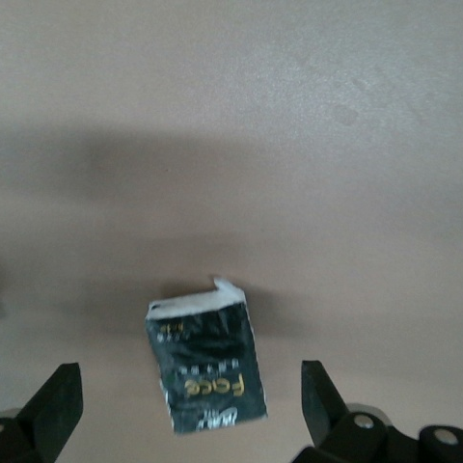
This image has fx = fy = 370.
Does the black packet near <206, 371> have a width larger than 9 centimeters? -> No
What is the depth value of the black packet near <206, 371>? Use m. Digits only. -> 0.187
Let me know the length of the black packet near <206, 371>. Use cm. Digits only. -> 7.2
